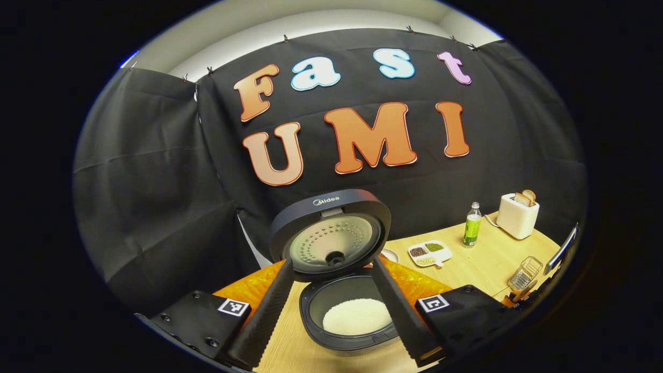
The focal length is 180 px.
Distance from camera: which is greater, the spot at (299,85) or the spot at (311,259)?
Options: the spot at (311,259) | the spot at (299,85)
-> the spot at (299,85)
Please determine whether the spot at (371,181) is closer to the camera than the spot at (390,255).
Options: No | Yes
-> No
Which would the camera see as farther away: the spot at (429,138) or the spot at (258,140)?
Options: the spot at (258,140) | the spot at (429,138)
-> the spot at (258,140)
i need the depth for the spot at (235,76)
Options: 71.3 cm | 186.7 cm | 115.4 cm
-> 71.3 cm
